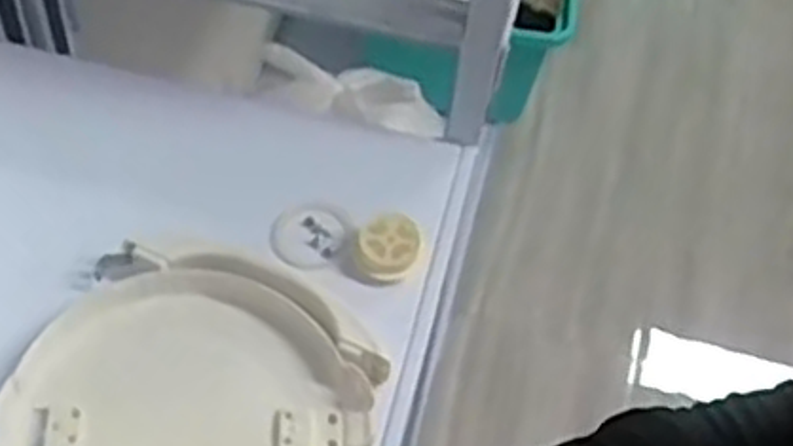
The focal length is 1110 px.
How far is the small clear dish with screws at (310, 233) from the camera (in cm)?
76.4
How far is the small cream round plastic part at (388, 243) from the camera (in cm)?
73.7
